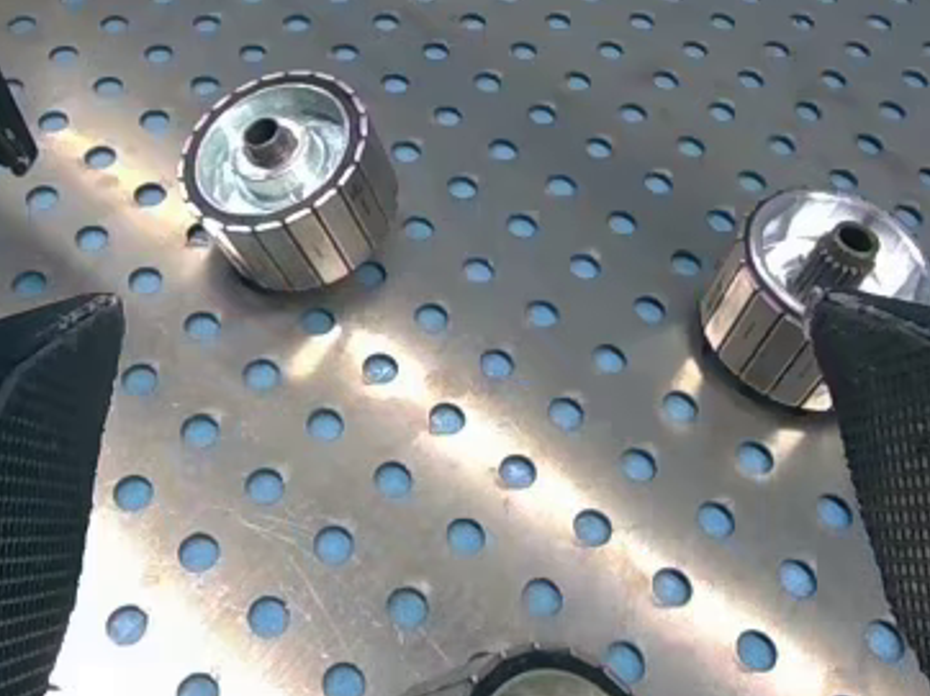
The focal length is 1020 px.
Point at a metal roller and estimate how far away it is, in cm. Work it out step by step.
Location: (289, 170)
Endpoints: (241, 89), (342, 279)
Size in pixels = √((342 − 241)² + (279 − 89)²) = 215 px
Physical size ≈ 4.4 cm
Depth = focal length × physical size ÷ size in pixels = 1020 × 4.4 ÷ 215 = 20.9 cm
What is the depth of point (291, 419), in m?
0.194
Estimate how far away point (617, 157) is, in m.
0.247
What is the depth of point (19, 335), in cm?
8.4
